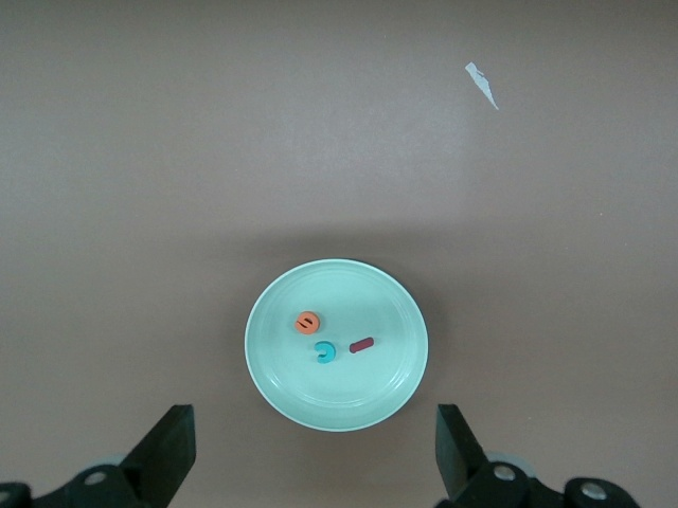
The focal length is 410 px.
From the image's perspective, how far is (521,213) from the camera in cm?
43.3

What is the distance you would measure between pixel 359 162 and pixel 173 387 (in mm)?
340

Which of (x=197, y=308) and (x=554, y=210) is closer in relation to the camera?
(x=554, y=210)

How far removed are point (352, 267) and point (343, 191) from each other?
81 millimetres

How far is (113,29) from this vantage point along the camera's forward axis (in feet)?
1.358

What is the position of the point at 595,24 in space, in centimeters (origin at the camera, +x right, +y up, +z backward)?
(24.8, 22.9, -39.8)

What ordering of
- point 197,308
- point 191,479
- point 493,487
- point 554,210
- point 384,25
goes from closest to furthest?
point 493,487 < point 384,25 < point 554,210 < point 197,308 < point 191,479

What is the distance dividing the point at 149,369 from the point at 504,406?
1.373ft

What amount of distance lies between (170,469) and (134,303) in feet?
1.268

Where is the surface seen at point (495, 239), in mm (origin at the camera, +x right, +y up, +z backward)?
(164, 20, -440)

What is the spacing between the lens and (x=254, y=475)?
1.651 feet

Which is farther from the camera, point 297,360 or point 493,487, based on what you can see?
point 297,360

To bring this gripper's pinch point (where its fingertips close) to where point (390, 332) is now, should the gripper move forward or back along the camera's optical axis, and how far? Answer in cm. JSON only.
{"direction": "forward", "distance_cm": 29.1}

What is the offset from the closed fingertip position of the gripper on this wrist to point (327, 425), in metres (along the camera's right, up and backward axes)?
(-0.006, -0.126, -0.296)

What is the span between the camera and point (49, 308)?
47.2 centimetres

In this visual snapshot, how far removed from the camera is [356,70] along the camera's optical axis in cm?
41.4

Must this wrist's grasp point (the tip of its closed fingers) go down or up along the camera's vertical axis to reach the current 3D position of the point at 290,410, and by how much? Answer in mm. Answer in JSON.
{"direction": "down", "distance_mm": 108}

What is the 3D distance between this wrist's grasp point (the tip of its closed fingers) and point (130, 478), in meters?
0.072

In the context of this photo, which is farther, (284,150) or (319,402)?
(319,402)

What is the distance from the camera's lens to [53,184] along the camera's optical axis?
44.5 centimetres

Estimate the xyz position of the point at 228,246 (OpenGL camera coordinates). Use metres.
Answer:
(-0.125, 0.014, -0.451)

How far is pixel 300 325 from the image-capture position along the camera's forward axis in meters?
0.453

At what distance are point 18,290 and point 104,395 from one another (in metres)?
0.156

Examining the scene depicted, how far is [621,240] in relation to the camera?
43.5cm

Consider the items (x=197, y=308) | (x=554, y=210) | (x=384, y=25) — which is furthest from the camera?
(x=197, y=308)

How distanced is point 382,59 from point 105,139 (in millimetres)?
303

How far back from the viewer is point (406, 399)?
1.468 ft
